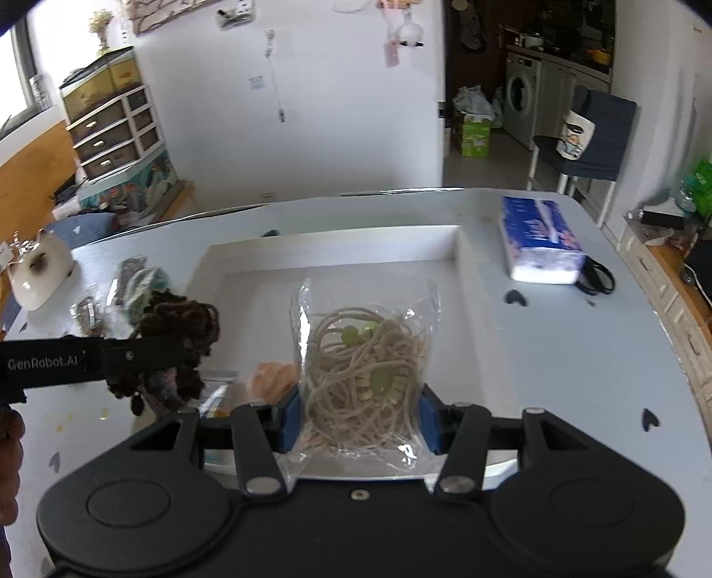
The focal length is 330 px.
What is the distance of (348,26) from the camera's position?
2.777 feet

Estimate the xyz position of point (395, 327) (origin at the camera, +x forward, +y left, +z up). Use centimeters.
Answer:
(14.8, -1.4, -0.8)

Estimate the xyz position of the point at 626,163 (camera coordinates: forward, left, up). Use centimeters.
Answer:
(118.0, -135.5, 75.2)

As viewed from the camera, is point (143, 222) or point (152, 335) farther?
point (143, 222)

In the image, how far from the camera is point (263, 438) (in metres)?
0.075

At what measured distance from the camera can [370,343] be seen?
0.470 feet

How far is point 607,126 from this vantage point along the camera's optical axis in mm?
1049

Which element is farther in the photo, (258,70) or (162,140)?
(162,140)

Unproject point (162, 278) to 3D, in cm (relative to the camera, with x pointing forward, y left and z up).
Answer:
(39.3, 27.5, 4.2)

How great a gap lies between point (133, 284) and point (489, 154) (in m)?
2.623

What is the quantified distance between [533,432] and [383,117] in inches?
51.61

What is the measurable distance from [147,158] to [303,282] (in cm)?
115.8

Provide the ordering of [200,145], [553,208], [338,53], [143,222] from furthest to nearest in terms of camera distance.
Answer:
[200,145] → [143,222] → [338,53] → [553,208]

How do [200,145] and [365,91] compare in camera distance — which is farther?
[200,145]

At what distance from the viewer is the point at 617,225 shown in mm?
1381

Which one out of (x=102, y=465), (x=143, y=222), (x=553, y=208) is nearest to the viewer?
(x=102, y=465)

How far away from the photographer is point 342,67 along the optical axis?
0.974m

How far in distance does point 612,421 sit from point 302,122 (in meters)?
1.323

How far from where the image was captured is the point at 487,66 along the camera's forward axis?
2392mm

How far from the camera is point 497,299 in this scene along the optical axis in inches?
14.20

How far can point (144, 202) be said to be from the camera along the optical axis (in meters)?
1.054

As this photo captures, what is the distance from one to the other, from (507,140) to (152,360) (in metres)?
3.169

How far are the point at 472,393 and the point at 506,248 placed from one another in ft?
0.690
